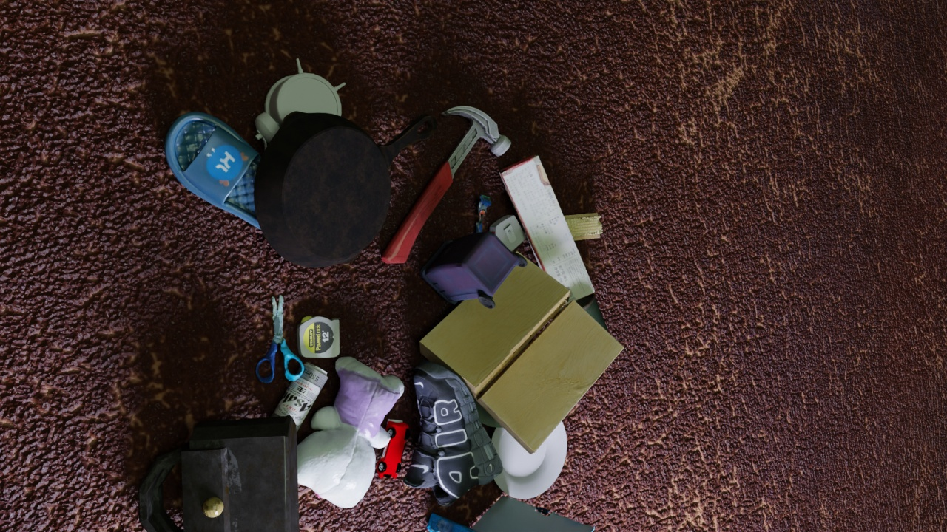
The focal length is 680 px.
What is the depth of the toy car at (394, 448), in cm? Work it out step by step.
Edge pixels: (400, 420), (385, 477)
True size parallel to the image plane ≈ 9.4 cm
Apparent size = √((400 - 385)² + (477 - 420)²) = 59 px
Depth = focal length × true size / apparent size = 680 × 9.4 / 59 = 108.3 cm
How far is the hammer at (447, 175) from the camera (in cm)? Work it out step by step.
Edge pixels: (498, 131), (381, 259)
True size parallel to the image plane ≈ 29.1 cm
Apparent size = √((498 - 381)² + (259 - 131)²) = 173 px
Depth = focal length × true size / apparent size = 680 × 29.1 / 173 = 114.4 cm
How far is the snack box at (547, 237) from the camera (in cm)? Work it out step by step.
Edge pixels: (518, 162), (578, 299)
True size parallel to the image plane ≈ 27.0 cm
Apparent size = √((578 - 518)² + (299 - 162)²) = 150 px
Depth = focal length × true size / apparent size = 680 × 27.0 / 150 = 122.4 cm
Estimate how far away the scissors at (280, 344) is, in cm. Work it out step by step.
Edge pixels: (271, 297), (297, 380)
True size parallel to the image plane ≈ 12.7 cm
Apparent size = √((297 - 271)² + (380 - 297)²) = 87 px
Depth = focal length × true size / apparent size = 680 × 12.7 / 87 = 99.3 cm
